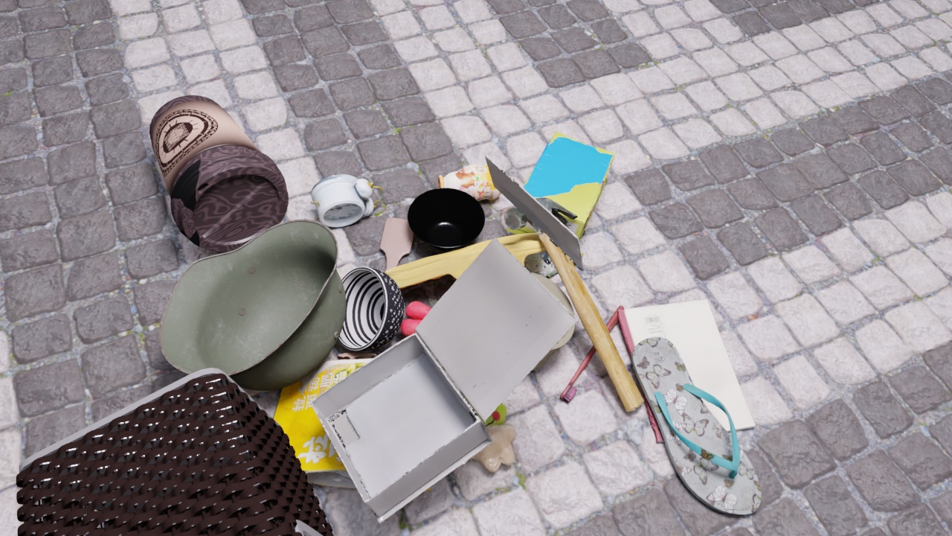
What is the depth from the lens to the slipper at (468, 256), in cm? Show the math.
Edges: (389, 274), (542, 245)
Actual size across the view ≈ 23.7 cm
Size in pixels = √((542 - 389)² + (274 - 245)²) = 156 px
Focal length ≈ 680 px
Depth = focal length × actual size / size in pixels = 680 × 23.7 / 156 = 103.3 cm
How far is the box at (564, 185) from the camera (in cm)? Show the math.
Edges: (559, 133), (514, 233)
Actual size across the view ≈ 18.5 cm
Size in pixels = √((559 - 514)² + (233 - 133)²) = 110 px
Depth = focal length × actual size / size in pixels = 680 × 18.5 / 110 = 114.4 cm
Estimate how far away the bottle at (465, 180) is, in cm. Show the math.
Edges: (438, 182), (493, 183)
Actual size across the view ≈ 9.4 cm
Size in pixels = √((493 - 438)² + (183 - 182)²) = 55 px
Depth = focal length × actual size / size in pixels = 680 × 9.4 / 55 = 116.2 cm
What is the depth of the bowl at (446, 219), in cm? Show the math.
Edges: (407, 219), (485, 219)
Actual size across the view ≈ 12.7 cm
Size in pixels = 485 - 407 = 78 px
Depth = focal length × actual size / size in pixels = 680 × 12.7 / 78 = 110.7 cm
